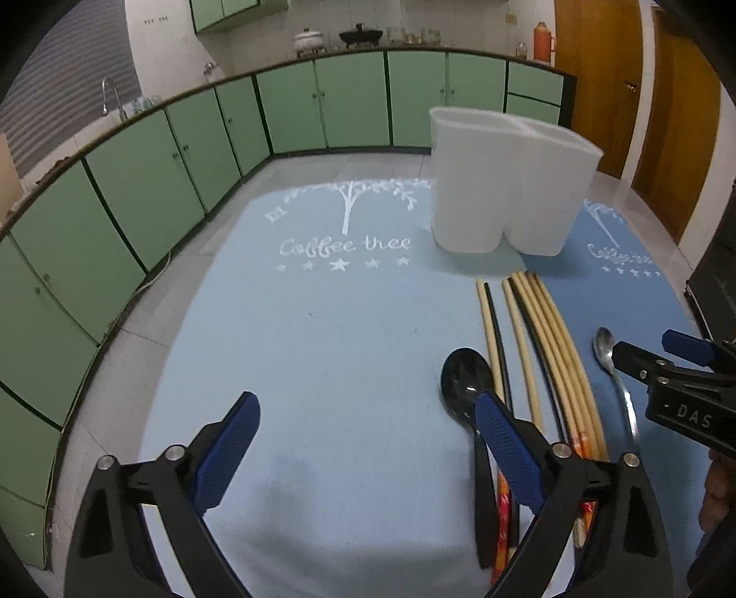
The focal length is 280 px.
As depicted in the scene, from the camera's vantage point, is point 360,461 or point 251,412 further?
point 360,461

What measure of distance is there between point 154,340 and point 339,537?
1119mm

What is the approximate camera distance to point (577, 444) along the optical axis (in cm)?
12.8

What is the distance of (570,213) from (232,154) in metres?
1.880

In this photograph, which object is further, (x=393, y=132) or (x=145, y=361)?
(x=393, y=132)

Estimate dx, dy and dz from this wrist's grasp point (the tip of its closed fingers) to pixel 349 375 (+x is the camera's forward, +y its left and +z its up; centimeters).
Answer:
(5.4, 1.2, -0.7)

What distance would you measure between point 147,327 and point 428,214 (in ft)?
3.905

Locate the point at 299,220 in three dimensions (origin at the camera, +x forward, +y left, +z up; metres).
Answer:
(0.305, 0.078, 0.105)

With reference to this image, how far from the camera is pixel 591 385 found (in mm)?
156

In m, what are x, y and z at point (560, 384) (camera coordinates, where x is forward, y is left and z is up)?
(0.156, -0.133, -0.049)

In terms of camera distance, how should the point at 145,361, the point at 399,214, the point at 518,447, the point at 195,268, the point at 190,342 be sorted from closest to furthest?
the point at 518,447, the point at 190,342, the point at 399,214, the point at 145,361, the point at 195,268

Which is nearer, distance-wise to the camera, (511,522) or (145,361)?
(511,522)

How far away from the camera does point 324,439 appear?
158 millimetres

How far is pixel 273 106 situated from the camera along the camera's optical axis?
1543 millimetres

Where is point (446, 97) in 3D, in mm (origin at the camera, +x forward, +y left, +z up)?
(1313, -486, 1323)

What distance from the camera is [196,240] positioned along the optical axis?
127.6 cm

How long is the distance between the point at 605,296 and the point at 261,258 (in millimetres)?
350

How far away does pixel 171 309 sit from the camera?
3.195ft

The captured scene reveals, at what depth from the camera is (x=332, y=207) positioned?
1.031 ft

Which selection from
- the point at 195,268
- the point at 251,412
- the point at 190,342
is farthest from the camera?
the point at 195,268

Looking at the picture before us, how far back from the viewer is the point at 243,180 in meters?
1.661

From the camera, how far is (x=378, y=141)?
5.511 feet

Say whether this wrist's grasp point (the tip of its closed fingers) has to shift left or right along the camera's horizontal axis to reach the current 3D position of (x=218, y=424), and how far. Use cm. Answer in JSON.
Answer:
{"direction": "left", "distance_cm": 5.0}

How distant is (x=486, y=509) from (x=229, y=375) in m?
0.194

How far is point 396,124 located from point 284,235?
5.662ft

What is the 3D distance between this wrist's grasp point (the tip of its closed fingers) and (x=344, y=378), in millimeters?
56

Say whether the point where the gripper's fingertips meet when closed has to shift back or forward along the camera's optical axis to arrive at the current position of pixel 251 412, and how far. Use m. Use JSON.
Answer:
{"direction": "back", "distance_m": 0.031}
